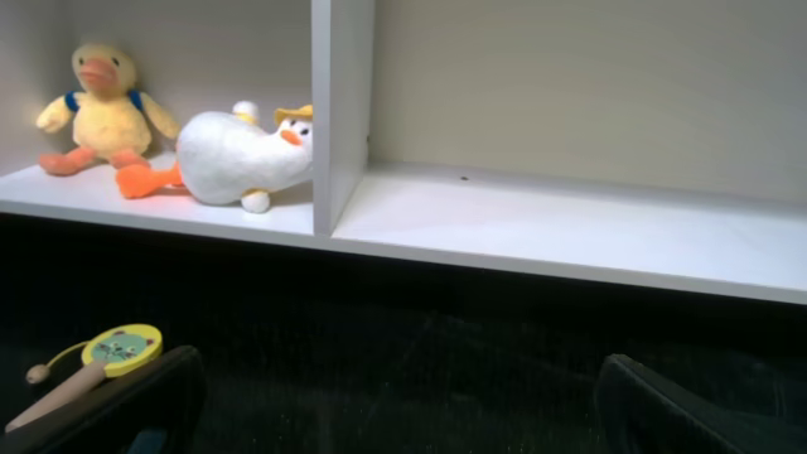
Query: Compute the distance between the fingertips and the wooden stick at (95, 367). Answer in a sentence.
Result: From the fingertips, the distance to the wooden stick at (95, 367) comes to 27.7 cm.
